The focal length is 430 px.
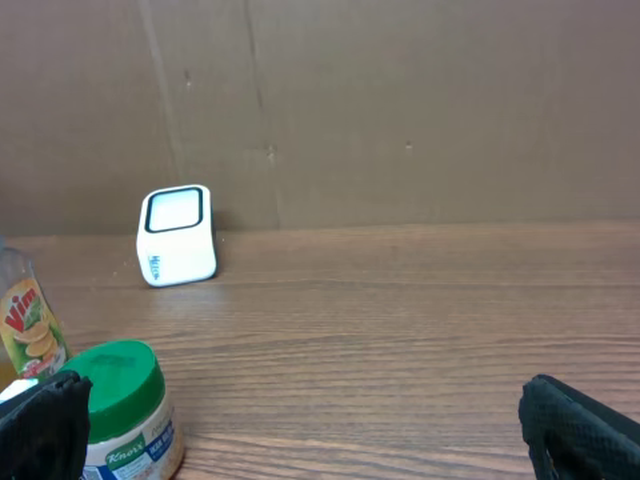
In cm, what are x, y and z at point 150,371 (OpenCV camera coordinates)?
(-10.5, 8.1, 26.5)

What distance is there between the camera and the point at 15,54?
61.2 centimetres

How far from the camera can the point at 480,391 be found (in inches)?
13.14

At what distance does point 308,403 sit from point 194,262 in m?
0.25

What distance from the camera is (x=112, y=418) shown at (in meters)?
0.24

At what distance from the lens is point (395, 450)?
0.29 metres

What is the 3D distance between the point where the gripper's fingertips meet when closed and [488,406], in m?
0.27

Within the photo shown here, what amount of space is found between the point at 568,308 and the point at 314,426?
27.2cm

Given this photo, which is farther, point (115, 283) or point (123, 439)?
point (115, 283)

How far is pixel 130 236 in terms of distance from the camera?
0.69 m

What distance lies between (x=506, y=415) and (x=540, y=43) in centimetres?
42.4

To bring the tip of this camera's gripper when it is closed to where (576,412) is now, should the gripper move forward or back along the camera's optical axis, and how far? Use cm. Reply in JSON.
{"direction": "back", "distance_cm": 1.8}

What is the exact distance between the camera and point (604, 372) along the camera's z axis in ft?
1.11

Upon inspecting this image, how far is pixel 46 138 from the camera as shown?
0.66 meters

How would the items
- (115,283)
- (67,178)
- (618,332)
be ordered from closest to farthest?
(618,332) → (115,283) → (67,178)

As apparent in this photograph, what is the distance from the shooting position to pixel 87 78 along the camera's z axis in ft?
2.00

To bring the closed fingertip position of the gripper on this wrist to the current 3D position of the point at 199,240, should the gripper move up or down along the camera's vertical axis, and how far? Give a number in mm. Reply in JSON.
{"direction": "up", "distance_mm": 34}

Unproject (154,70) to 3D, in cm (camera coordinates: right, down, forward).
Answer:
(-22.8, -23.4, 58.9)

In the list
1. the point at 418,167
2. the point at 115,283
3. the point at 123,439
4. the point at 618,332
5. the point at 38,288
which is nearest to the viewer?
the point at 123,439

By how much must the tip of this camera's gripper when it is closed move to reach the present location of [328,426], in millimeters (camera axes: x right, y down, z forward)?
(7, 103, 223)

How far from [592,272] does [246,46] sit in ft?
1.62

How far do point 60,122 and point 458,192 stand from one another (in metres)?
0.60

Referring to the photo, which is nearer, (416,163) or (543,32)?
(543,32)

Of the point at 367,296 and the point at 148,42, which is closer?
the point at 367,296

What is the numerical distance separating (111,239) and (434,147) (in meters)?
0.52

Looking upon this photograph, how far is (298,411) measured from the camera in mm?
333

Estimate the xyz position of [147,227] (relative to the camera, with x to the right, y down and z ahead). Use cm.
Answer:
(-21.2, -1.5, 52.8)
